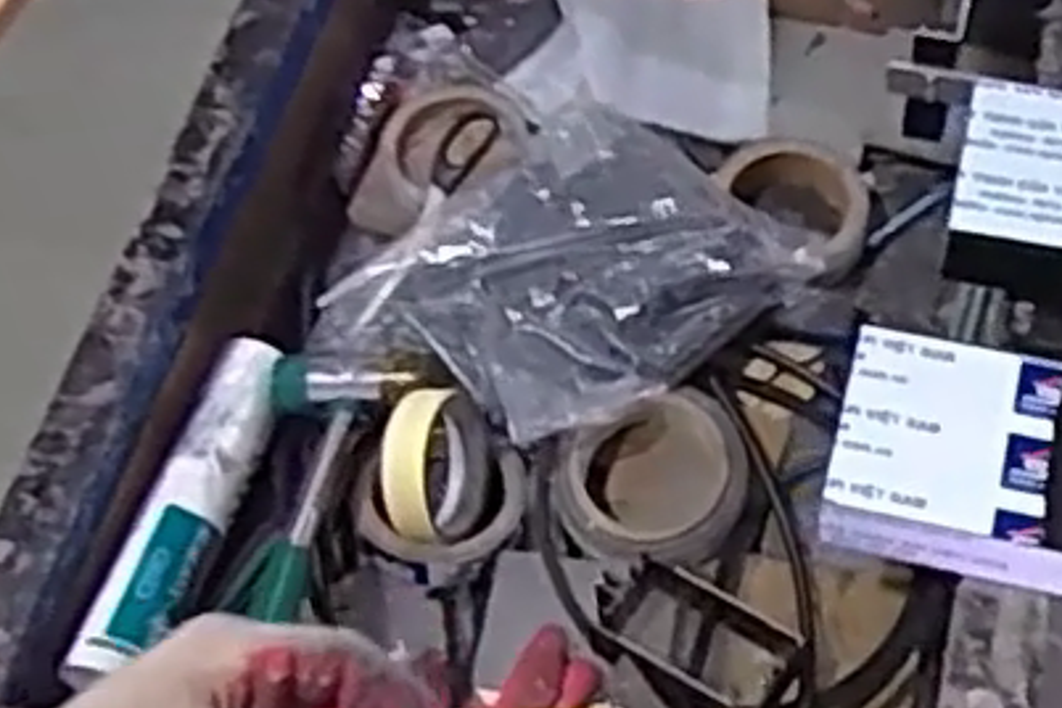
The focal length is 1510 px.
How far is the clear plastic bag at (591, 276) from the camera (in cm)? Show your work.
Edge pixels: (309, 369), (627, 120)
Actual span ≈ 24.0 cm
Apparent span = sqrt((627 - 309)^2 + (369 - 120)^2) = 404 px
Depth = focal length * actual span / apparent span = 1510 * 24.0 / 404 = 89.7 cm
